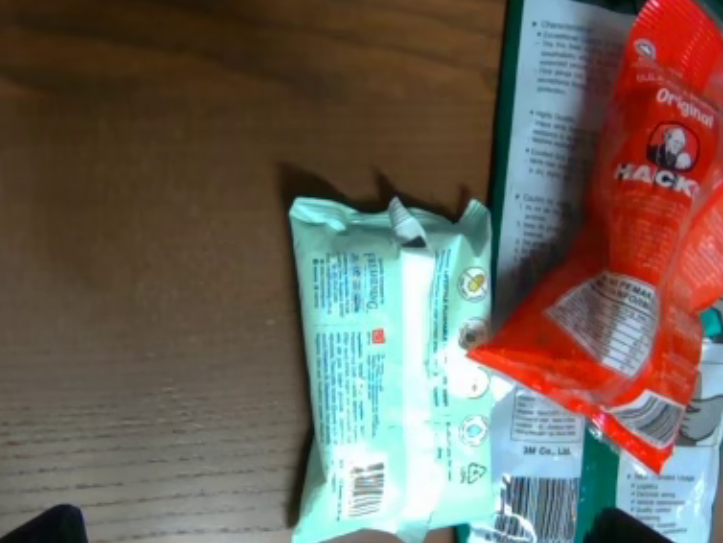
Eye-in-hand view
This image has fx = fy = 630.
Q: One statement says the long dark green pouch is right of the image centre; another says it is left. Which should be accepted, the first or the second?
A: The first.
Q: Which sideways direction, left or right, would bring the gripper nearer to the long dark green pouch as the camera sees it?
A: Right.
